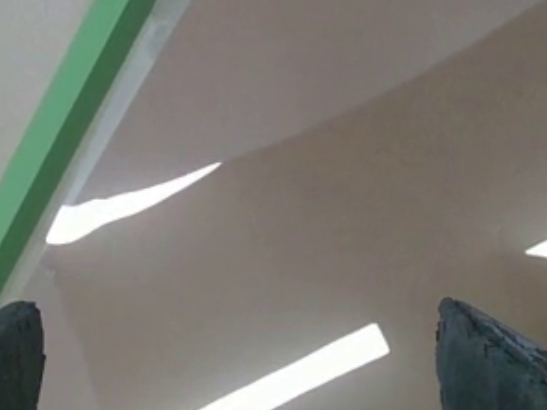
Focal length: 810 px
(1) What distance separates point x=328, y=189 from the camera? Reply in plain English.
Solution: 35.6 cm or so.
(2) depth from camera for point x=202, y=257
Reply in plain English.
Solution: Point x=202, y=257 sits about 38.5 cm away.
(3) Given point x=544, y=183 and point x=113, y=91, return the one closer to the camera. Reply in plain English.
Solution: Point x=544, y=183, it seems.
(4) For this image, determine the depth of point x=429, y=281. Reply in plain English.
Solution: It's roughly 33.4 cm from the lens.
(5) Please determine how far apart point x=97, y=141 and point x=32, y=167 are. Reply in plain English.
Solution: It comes to 3.7 cm.
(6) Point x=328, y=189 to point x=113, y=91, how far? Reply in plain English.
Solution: My estimate is 13.3 cm.
